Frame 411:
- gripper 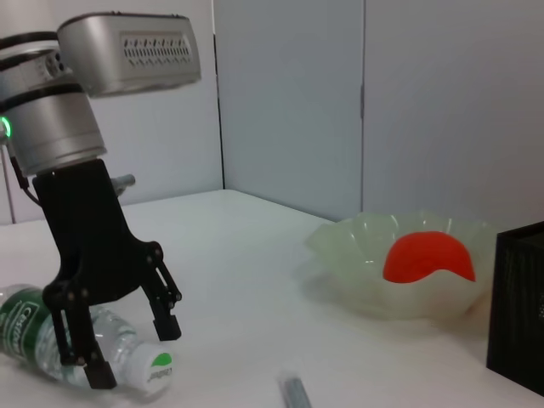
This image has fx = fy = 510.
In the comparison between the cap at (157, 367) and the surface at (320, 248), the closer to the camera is the cap at (157, 367).
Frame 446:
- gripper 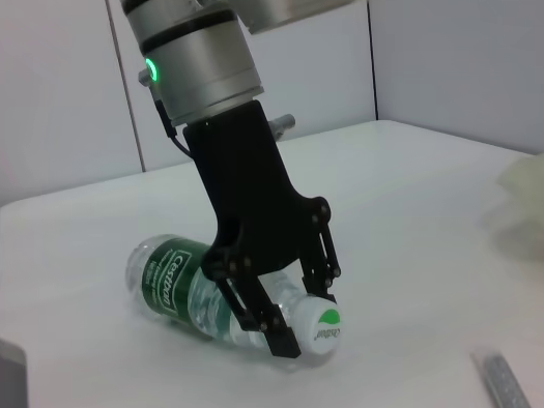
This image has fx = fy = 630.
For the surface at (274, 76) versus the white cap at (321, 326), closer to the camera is the white cap at (321, 326).
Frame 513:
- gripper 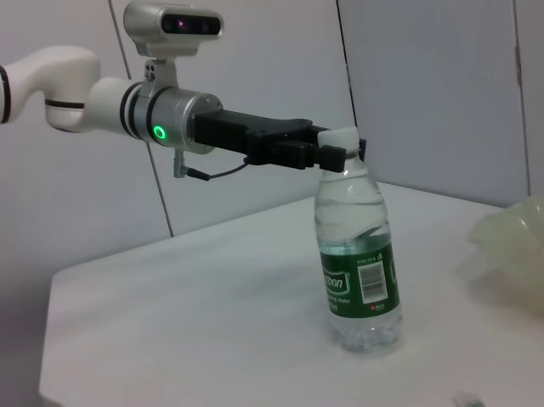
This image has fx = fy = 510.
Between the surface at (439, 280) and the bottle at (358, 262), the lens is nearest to the bottle at (358, 262).
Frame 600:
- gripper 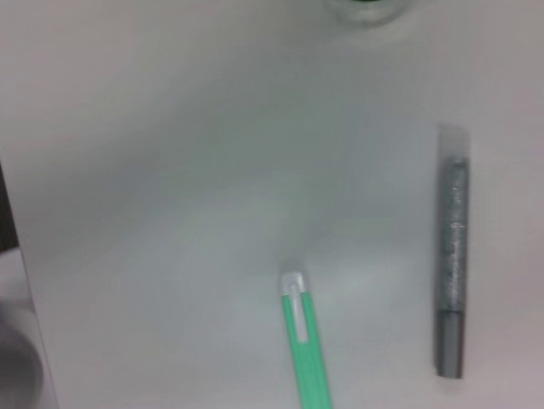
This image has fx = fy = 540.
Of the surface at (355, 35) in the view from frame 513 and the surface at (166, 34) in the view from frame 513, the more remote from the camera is the surface at (355, 35) in the view from frame 513.
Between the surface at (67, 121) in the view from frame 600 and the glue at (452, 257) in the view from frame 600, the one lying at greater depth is the surface at (67, 121) in the view from frame 600.
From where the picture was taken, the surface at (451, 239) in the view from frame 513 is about 639 mm away.
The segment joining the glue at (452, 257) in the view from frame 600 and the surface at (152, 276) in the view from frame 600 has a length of 164 mm.
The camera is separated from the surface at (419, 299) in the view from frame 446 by 455 mm.
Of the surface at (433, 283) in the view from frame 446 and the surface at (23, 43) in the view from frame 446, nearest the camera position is the surface at (433, 283) in the view from frame 446.
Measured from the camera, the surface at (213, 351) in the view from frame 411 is 443 mm away.
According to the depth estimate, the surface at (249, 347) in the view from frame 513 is 477 mm from the camera.
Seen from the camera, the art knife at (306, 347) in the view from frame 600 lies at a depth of 284 mm.
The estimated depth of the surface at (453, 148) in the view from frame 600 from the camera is 302 mm.
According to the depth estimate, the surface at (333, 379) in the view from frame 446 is 378 mm from the camera.
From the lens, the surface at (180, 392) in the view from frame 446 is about 388 mm away.
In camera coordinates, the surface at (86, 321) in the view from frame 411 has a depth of 319 mm.
